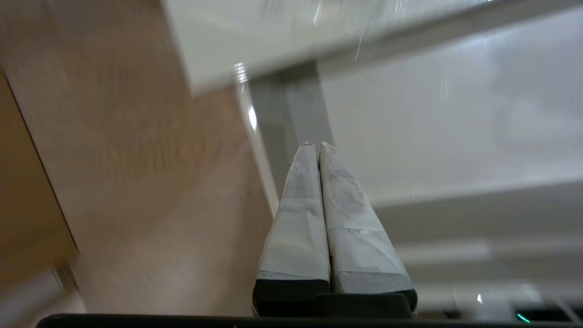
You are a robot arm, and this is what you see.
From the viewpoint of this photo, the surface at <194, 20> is 300 mm away.
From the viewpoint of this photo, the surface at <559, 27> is 378 mm away.
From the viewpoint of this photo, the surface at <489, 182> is 451 mm away.
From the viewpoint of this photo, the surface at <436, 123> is 450 mm away.
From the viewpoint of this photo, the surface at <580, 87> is 389 mm away.
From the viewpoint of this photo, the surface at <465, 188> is 462 mm away.
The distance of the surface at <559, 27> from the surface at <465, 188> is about 240 mm.
